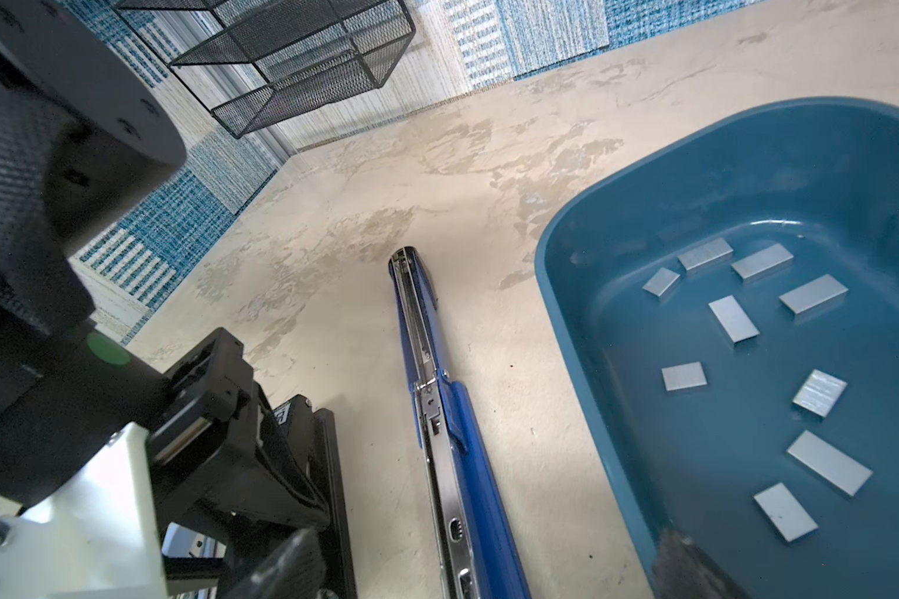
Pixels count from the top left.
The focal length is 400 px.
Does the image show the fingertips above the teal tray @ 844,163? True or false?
False.
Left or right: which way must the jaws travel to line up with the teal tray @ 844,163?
Hmm, right.
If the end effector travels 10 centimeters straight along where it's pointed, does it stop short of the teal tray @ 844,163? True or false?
True.
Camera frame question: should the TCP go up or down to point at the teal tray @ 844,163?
Shift up.
